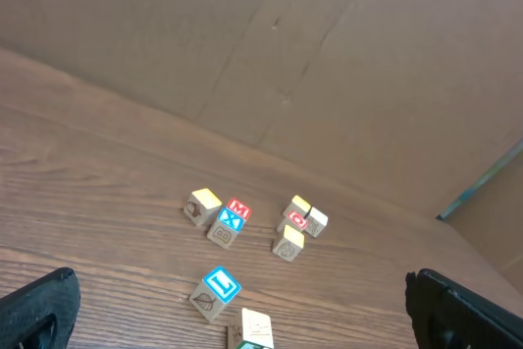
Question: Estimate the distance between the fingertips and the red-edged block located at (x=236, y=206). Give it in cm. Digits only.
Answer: 30.9

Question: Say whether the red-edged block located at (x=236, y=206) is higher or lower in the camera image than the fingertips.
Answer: higher

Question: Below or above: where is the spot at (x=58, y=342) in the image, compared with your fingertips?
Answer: below

